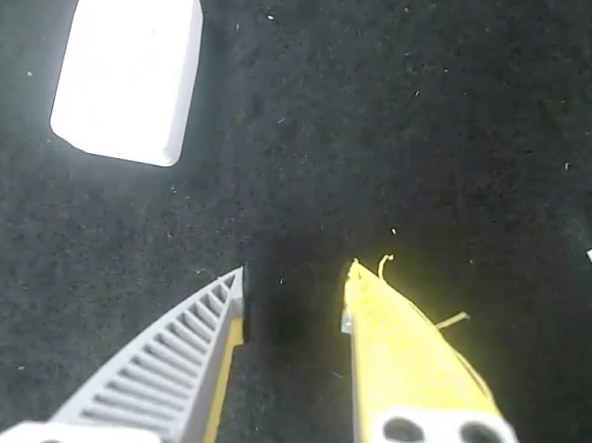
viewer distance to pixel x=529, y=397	14.1 centimeters
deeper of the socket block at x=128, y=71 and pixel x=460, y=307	pixel x=460, y=307
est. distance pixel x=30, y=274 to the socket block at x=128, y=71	6.6 centimeters
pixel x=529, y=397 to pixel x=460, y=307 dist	3.4 centimeters
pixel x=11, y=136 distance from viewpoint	13.6 centimeters
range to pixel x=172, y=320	9.9 centimeters
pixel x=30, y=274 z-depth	13.5 centimeters
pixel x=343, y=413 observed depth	13.8 centimeters
